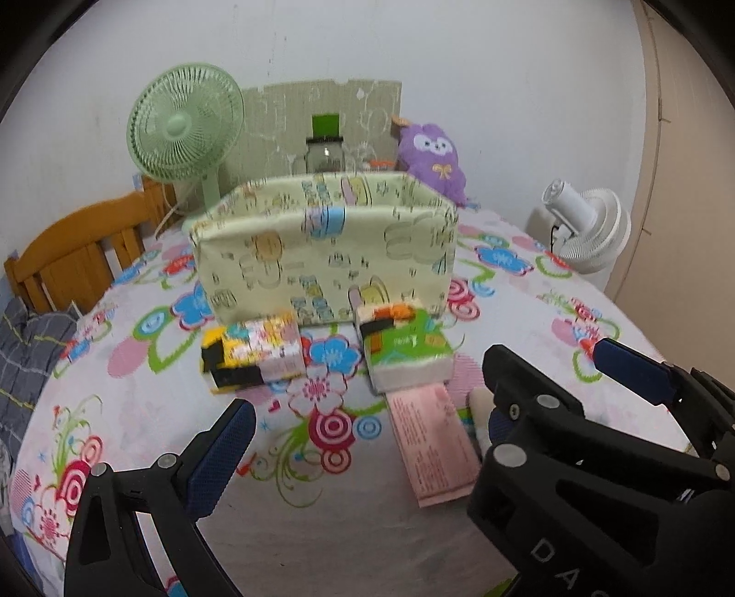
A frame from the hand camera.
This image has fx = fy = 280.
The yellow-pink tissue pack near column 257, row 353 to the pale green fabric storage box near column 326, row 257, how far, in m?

0.080 m

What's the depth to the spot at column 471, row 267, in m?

0.318 m

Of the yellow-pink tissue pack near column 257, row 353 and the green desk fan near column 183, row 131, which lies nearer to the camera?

the yellow-pink tissue pack

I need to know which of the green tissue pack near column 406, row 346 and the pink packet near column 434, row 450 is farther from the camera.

the green tissue pack

